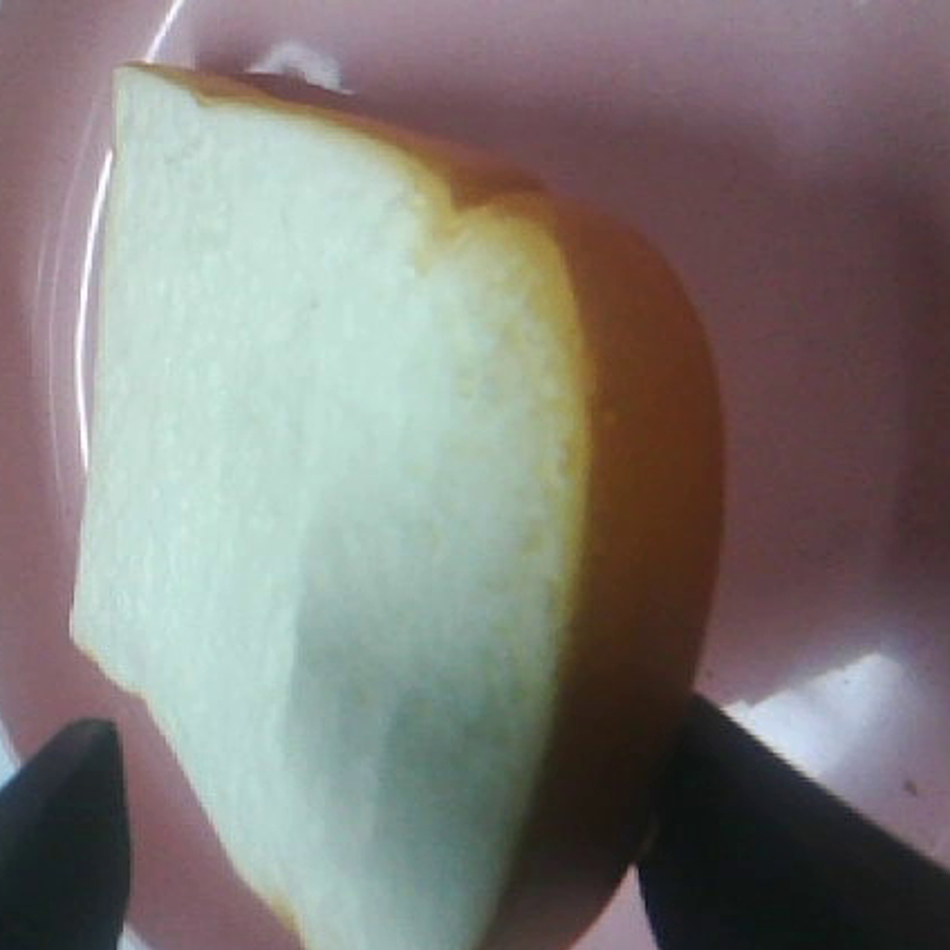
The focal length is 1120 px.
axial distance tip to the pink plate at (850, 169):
36 millimeters
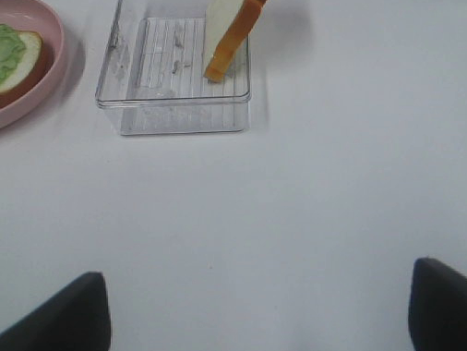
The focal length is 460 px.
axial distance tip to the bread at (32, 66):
365 millimeters
